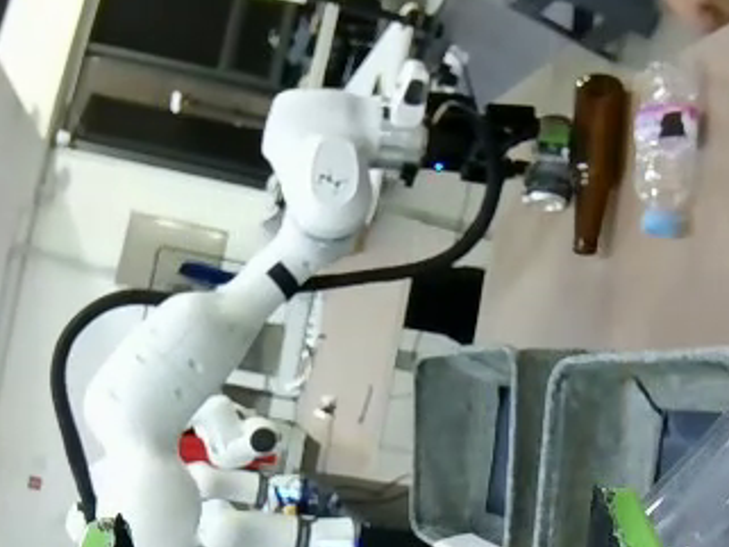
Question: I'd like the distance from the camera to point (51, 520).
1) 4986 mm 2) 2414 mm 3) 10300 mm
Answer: 1

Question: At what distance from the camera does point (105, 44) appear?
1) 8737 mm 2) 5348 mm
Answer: 2

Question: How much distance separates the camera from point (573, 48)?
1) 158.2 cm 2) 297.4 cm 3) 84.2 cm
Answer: 2

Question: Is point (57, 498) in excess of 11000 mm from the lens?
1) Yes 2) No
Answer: 2

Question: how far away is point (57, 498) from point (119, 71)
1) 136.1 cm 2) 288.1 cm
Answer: 2

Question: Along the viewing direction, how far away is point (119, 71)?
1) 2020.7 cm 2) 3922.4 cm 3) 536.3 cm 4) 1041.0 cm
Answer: 3

